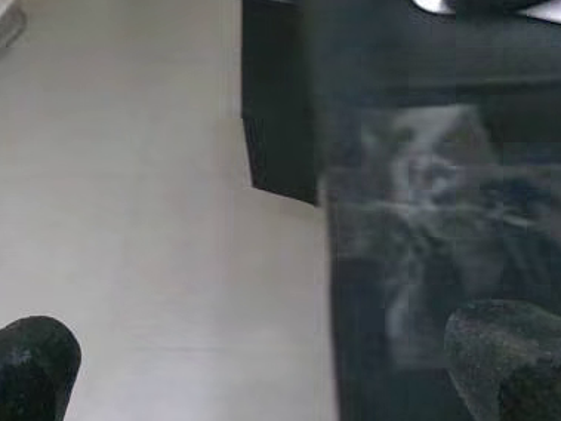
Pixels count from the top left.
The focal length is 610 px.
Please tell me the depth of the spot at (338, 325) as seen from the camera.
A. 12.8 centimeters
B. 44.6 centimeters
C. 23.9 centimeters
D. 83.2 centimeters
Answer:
C
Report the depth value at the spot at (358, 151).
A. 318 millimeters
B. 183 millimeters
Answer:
A
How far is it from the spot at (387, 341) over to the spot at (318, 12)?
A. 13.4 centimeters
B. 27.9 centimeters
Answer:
B
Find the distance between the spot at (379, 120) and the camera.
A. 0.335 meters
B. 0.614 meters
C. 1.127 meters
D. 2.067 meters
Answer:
A
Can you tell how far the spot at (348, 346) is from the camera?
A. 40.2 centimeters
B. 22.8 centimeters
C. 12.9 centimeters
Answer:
B
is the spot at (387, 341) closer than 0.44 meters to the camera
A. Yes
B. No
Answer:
A
